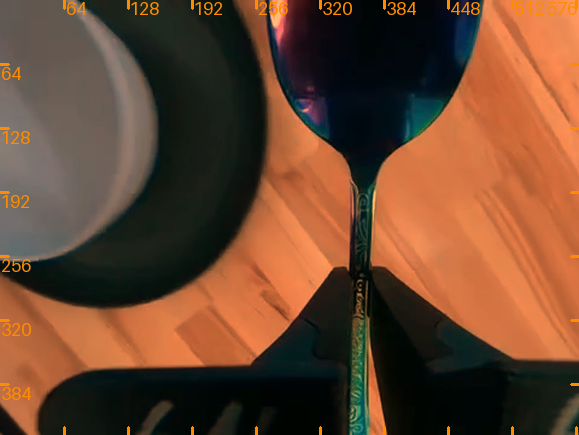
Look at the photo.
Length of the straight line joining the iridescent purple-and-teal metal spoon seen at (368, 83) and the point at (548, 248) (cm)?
approx 21.9 cm
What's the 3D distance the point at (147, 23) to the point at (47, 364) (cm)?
Straight line: 28.3 cm.
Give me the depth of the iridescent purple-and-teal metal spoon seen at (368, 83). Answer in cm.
Roughly 9.0 cm.
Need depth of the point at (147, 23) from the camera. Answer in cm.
It's roughly 25.7 cm from the lens.
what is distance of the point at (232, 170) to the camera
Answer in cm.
Somewhere near 26.5 cm.
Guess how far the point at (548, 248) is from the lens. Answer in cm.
The point at (548, 248) sits about 24.1 cm away.
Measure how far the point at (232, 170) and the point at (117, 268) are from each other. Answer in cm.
They're about 10.8 cm apart.
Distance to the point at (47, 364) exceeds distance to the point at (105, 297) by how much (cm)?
Approximately 6.4 cm.
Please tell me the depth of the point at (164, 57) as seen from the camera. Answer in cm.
The point at (164, 57) sits about 25.9 cm away.
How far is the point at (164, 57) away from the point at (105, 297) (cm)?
Around 16.5 cm, point to point.
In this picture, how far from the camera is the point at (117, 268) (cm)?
28.5 cm.
